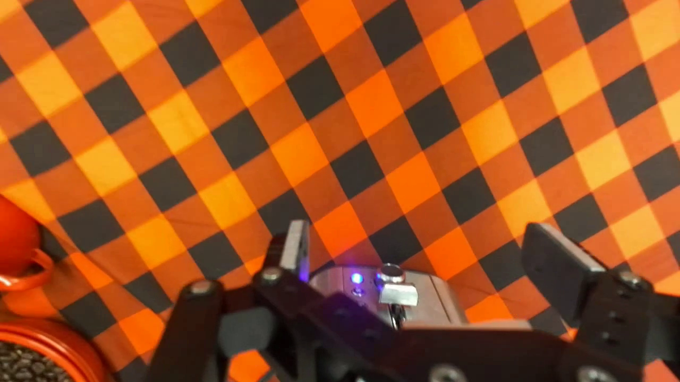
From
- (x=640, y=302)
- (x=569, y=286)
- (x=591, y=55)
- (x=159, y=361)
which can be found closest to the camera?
(x=159, y=361)

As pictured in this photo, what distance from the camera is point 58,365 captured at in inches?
13.69

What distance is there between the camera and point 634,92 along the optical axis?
350 mm

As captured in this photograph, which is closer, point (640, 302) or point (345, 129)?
point (640, 302)

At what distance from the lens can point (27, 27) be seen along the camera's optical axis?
0.34 meters

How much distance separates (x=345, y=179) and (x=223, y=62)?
0.492 feet

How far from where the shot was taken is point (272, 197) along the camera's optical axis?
0.37 m

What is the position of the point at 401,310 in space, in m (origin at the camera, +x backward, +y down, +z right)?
(-0.305, 0.092, 0.048)

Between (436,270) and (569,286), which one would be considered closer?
(569,286)

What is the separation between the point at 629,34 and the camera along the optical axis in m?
0.34

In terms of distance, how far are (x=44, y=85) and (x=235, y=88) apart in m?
0.17

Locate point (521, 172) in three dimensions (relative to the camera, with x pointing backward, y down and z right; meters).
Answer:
(-0.363, -0.019, 0.168)

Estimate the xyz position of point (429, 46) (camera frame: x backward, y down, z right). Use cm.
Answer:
(-34.0, -12.7, 7.7)

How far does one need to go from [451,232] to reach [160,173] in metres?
0.28

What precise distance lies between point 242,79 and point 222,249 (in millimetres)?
162

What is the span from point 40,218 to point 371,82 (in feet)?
1.10

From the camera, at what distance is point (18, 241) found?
35.2 centimetres

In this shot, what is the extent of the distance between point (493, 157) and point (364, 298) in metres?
0.17

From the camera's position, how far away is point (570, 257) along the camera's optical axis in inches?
5.06

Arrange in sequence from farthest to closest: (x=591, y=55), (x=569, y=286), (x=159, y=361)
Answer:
(x=591, y=55) > (x=569, y=286) > (x=159, y=361)

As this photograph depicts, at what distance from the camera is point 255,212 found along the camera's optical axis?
372 millimetres

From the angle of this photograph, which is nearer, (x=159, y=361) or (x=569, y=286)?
(x=159, y=361)

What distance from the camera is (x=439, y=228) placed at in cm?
37.4
